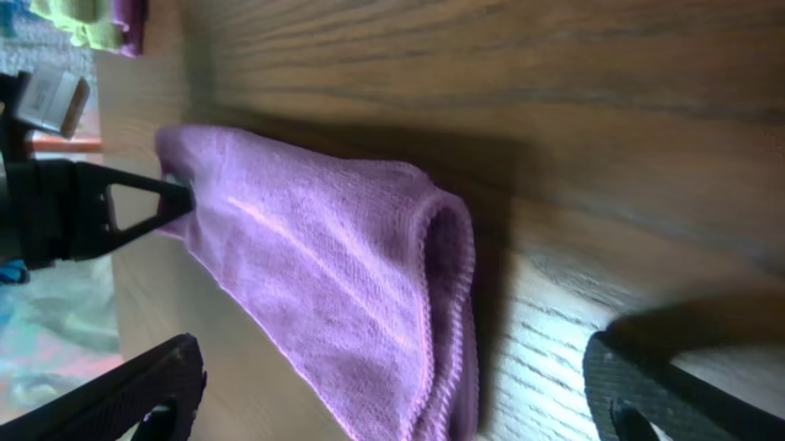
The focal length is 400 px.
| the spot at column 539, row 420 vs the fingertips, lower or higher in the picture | lower |
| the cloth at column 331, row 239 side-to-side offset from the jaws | 0.02 m left |
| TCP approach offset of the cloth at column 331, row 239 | 0.06 m |
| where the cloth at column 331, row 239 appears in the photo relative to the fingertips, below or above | above |
